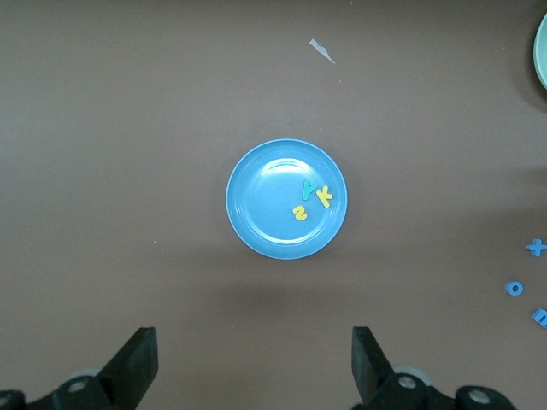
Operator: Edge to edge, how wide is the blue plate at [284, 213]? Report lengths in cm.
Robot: The blue plate at [284, 213]: about 19.7 cm.
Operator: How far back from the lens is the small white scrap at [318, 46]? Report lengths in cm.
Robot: 54.5 cm from the camera.
